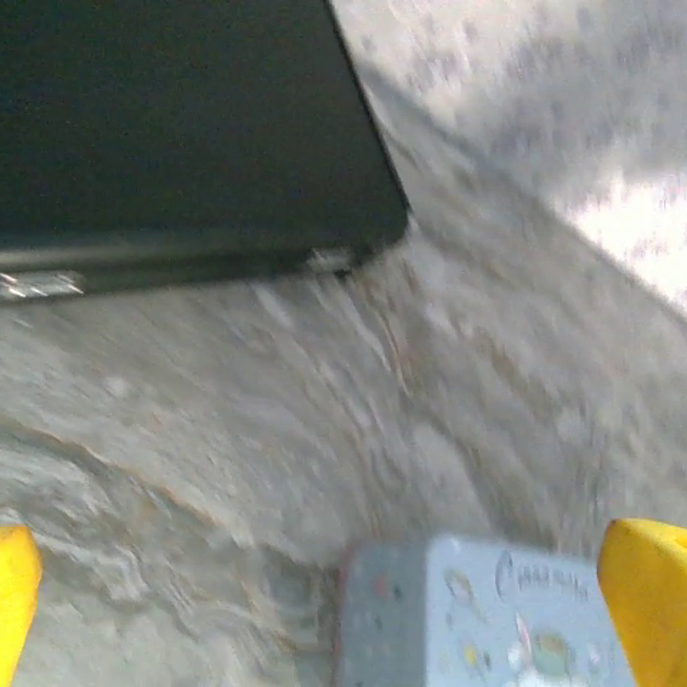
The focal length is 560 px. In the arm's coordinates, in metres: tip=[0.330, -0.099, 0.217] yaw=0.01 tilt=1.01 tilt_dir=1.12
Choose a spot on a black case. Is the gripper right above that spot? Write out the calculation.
Black case: at (73, 146)
Going straight down, the gripper lands at: (51, 576)
Error right in the image ≈ -0.036 m (measured parallel to the ground, though from here the point appears right of the landing spot)
Error up in the image ≈ 0.174 m
Image right, in the arm's axes = (cos(yaw), sin(yaw)) = (cos(0.01), sin(0.01)) = (1.000, 0.010)
Image up, in the arm's axes = (-sin(yaw), cos(yaw)) = (-0.010, 1.000)
Move = error right * image right + error up * image up = -0.036 * (1.000, 0.010) + 0.174 * (-0.010, 1.000) = (-0.038, 0.174) m
Target = tip + move = (0.330, -0.099) + (-0.038, 0.174) = (0.292, 0.075) m
Length of the move = sqrt((-0.038)^2 + 0.174^2) = 0.178 m
Lined up (within 0.02 m)? 0.178 >= 0.02, so no
